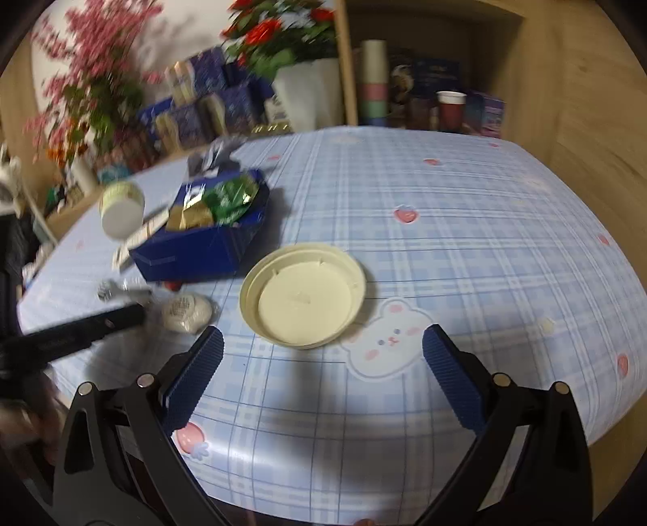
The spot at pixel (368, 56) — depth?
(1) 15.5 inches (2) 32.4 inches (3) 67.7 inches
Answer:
1
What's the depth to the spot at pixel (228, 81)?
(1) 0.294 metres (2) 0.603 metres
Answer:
2
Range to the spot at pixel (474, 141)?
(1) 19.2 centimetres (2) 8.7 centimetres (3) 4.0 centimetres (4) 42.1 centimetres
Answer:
4
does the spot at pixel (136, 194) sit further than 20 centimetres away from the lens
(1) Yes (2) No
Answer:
1
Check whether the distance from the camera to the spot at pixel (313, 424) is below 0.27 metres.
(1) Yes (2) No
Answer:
1
